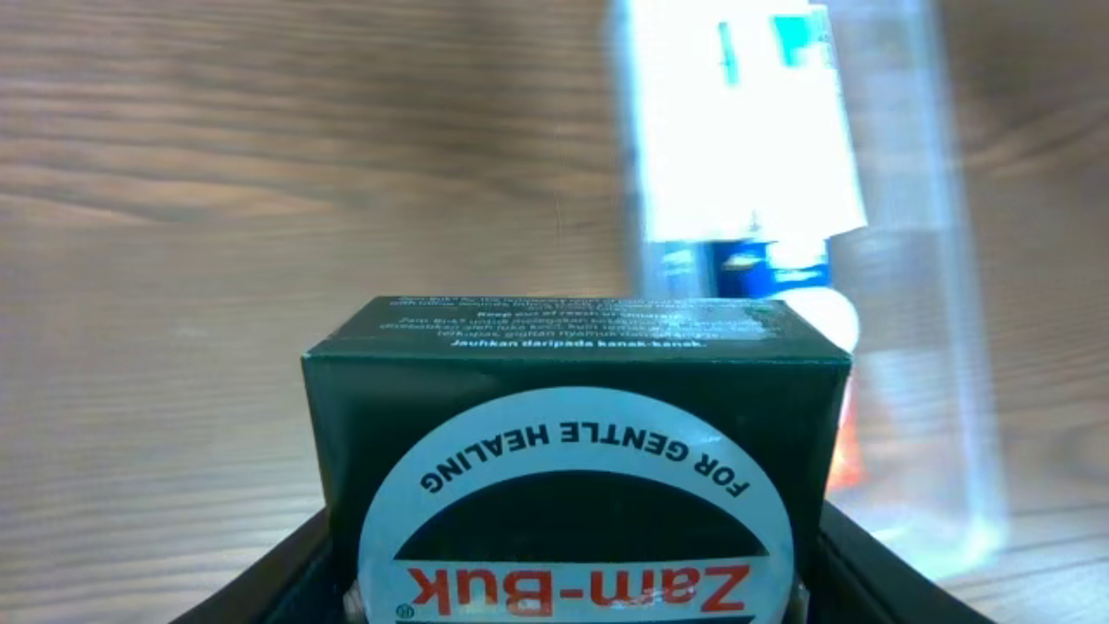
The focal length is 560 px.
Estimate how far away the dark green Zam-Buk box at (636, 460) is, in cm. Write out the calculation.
True size ~ 6.1 cm
Edges: (319, 459), (828, 461)
Size in the image = sqrt((828 - 319)**2 + (461 - 459)**2) = 509 px
Distance = focal length * true size / size in the image = 560 * 6.1 / 509 = 6.7 cm
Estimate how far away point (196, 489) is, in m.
0.264
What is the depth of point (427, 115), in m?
0.300
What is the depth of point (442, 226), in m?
0.298
